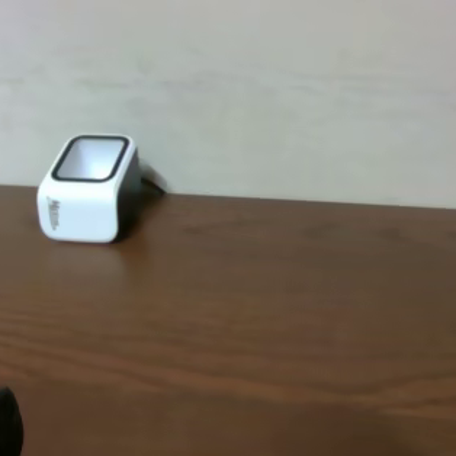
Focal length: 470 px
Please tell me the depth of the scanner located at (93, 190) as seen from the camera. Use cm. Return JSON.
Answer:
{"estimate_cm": 47.3}
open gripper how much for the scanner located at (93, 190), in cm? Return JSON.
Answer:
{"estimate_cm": 10.8}
